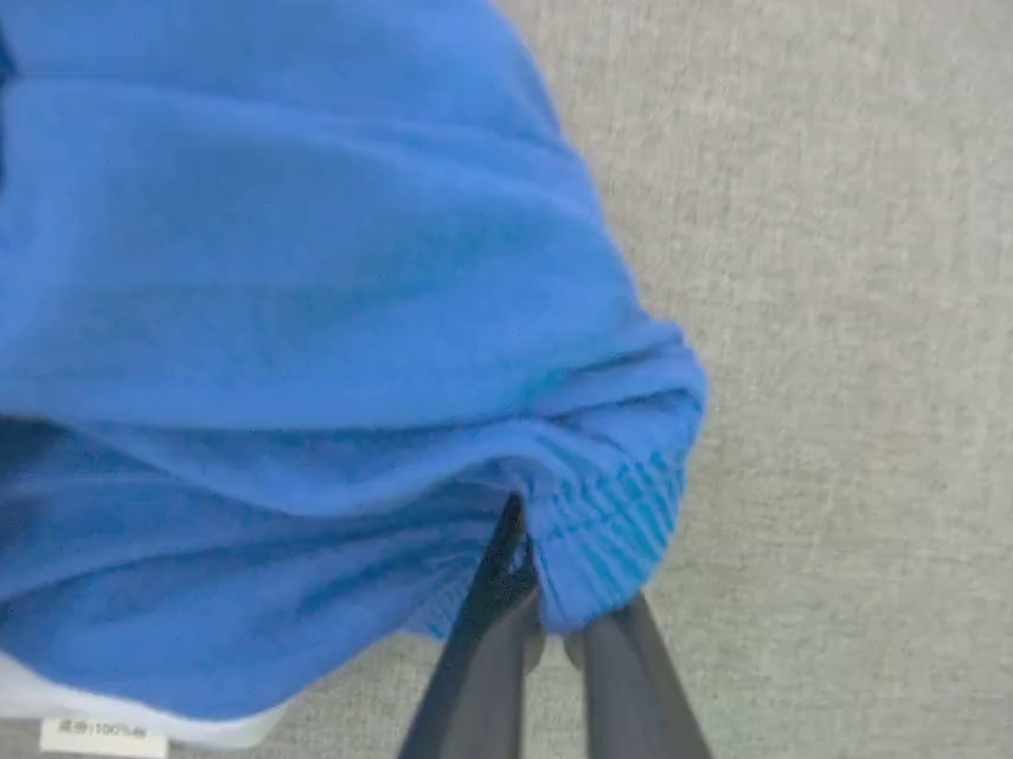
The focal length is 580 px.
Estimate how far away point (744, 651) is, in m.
0.134
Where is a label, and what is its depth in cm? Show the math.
Pixel: (104, 739)
Opposite edges: (39, 733), (169, 743)
Span in the image = sqrt((169 - 39)^2 + (743 - 733)^2) = 130 px
Real span ≈ 2.8 cm
Depth = focal length * real span / span in the image = 580 * 2.8 / 130 = 12.5 cm
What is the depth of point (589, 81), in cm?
14.7
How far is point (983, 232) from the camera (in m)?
0.162
